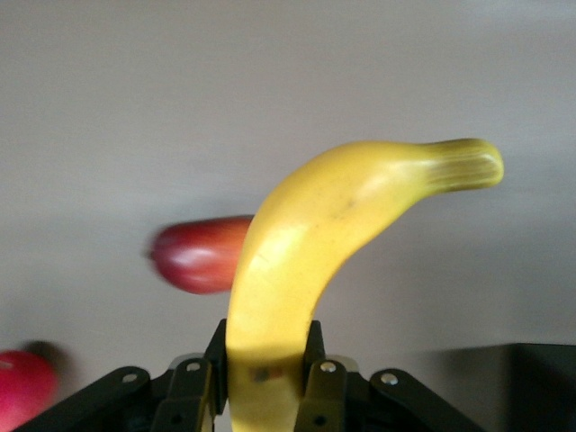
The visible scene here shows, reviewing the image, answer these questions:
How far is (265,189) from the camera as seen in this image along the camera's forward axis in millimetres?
325

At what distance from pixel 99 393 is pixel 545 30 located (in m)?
0.391

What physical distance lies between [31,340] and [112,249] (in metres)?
0.136

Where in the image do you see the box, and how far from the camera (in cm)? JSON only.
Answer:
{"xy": [540, 388], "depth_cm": 26.9}

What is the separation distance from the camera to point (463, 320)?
317 millimetres

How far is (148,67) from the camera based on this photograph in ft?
1.069

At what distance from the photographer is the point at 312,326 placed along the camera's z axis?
15.4cm

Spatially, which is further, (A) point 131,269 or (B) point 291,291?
(A) point 131,269

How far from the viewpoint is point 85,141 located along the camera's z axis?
0.338 metres

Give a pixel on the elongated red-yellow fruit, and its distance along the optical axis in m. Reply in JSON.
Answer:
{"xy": [194, 256], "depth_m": 0.279}

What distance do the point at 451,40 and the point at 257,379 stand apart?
1.020ft

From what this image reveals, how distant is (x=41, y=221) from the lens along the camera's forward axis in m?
0.349

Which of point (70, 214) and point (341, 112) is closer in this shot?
point (341, 112)

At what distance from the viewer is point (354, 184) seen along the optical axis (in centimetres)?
12.4

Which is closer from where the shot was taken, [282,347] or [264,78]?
[282,347]

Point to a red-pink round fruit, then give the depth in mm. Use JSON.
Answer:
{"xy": [22, 388], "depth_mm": 313}

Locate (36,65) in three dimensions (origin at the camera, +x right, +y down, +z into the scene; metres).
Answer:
(-0.247, -0.150, 0.336)

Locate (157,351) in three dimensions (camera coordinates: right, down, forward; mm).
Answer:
(-134, 132, 349)

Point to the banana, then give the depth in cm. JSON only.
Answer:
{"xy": [306, 261], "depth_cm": 12.6}

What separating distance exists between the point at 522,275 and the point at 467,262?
4.9 centimetres

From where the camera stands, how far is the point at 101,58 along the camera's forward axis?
1.082 feet
